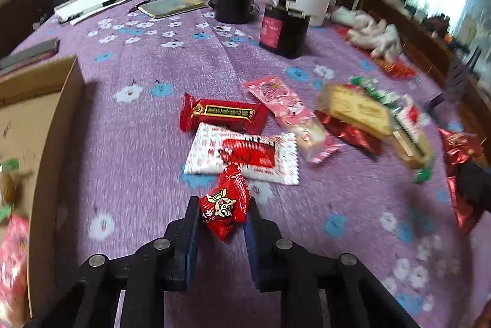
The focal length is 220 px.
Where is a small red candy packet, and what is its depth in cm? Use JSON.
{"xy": [224, 205], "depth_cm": 11.2}
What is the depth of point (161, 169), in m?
0.145
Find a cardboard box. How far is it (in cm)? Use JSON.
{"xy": [38, 125], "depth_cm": 15.2}
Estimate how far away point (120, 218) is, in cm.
12.1
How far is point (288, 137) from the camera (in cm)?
15.9
